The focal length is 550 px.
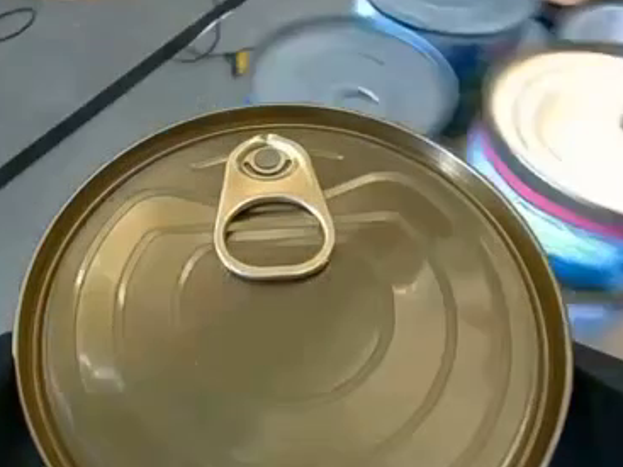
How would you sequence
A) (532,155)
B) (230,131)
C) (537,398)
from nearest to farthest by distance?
(537,398) → (230,131) → (532,155)

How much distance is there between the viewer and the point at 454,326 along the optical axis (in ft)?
0.280

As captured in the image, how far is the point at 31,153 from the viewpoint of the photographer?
1.502 meters

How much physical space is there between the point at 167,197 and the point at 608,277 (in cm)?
15.7

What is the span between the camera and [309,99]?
22.5 cm

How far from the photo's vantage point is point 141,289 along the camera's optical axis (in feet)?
0.276

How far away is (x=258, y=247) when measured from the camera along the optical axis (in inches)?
3.49

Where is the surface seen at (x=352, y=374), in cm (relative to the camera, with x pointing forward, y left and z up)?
(8.1, -0.6, -2.0)

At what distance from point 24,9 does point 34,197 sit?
97.7 cm

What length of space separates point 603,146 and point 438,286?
130 mm

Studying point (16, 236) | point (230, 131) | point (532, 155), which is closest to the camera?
point (230, 131)

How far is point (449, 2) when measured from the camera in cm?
26.4

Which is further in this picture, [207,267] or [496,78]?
[496,78]

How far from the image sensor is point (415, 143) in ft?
0.326

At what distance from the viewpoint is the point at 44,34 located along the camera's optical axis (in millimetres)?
1850

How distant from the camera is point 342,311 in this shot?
0.085 meters

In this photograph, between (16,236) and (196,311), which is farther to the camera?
(16,236)

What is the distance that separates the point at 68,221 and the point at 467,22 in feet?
0.719

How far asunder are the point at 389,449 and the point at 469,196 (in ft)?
0.138

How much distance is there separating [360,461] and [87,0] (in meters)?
2.280

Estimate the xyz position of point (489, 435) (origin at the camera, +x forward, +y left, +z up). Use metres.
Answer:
(0.078, -0.024, -0.027)

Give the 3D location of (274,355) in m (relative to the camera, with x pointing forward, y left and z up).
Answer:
(0.081, 0.006, -0.018)

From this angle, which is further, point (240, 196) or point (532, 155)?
point (532, 155)
